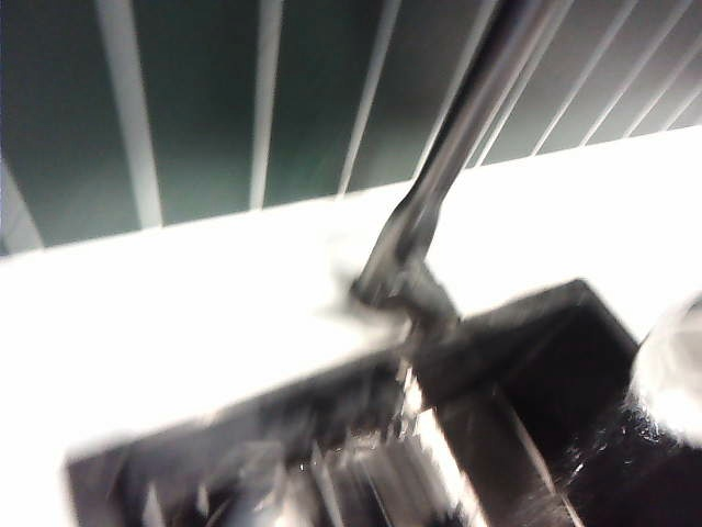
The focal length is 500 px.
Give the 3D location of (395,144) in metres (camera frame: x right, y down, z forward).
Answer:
(0.029, -0.099, 0.411)

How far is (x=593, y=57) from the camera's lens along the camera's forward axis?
0.447 metres

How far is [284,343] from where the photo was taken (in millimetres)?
402

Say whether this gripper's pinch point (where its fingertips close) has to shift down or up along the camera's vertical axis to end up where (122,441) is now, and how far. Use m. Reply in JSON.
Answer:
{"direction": "down", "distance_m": 0.079}

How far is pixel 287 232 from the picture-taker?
422 millimetres

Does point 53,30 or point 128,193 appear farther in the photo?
point 128,193

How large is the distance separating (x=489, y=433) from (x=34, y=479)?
0.486 meters

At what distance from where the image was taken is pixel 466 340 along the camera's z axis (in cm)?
45.0

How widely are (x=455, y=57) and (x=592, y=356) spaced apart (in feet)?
1.103

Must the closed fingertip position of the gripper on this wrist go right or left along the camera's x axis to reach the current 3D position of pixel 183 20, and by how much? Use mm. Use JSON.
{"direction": "left", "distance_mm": 80}

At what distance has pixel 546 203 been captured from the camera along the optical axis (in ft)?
1.934

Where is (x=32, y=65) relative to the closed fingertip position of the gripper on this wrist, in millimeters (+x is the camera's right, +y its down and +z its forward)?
(-146, -132, 140)

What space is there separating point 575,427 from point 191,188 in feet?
1.569

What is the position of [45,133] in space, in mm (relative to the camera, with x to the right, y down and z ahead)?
(-168, -70, 267)

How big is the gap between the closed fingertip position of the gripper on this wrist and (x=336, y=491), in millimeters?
353

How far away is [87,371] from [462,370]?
1.153ft

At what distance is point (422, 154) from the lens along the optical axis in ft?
1.441

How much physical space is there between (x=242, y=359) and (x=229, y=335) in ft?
0.076

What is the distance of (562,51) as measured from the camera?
419mm

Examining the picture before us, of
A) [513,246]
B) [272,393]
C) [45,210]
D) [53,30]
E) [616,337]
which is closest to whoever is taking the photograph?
[53,30]

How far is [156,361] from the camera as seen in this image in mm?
369

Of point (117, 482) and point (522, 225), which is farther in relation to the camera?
point (522, 225)

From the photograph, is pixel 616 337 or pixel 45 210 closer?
pixel 45 210

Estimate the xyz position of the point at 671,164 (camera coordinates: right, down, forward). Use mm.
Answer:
(424, -137, 682)

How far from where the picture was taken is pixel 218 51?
0.898 ft

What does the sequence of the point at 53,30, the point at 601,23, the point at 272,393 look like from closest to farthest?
the point at 53,30 < the point at 272,393 < the point at 601,23

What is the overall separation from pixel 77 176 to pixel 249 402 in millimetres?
187
